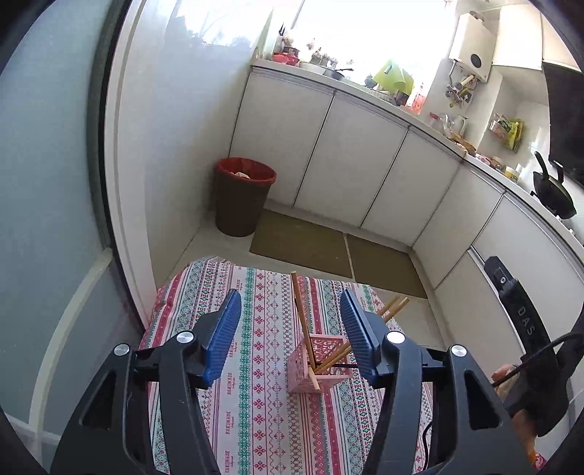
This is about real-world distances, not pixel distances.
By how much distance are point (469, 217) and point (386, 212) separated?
19.10 inches

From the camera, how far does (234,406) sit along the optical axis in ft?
0.919

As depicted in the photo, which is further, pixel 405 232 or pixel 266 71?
pixel 405 232

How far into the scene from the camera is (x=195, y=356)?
69mm

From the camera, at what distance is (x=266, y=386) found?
0.327 m

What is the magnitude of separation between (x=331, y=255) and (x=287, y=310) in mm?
696

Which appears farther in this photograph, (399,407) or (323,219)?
(323,219)

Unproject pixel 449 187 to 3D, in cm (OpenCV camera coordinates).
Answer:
(91.3, -30.2, 105.5)

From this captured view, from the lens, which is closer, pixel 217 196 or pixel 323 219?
pixel 217 196

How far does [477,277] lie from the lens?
28.88 inches

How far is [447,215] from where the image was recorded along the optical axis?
1.040m

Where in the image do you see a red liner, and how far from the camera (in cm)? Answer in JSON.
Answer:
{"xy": [258, 171], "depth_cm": 102.4}

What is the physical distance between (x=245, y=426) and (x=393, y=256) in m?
1.279

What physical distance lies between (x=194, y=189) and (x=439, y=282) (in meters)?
1.229

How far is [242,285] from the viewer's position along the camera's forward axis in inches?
19.08

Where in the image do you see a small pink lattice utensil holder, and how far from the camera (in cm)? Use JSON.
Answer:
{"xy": [322, 364], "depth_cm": 31.9}

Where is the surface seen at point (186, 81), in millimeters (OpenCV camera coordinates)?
(-251, -375, 395)

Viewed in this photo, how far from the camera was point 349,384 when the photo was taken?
1.200 feet

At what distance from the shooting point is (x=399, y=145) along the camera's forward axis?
3.164 ft
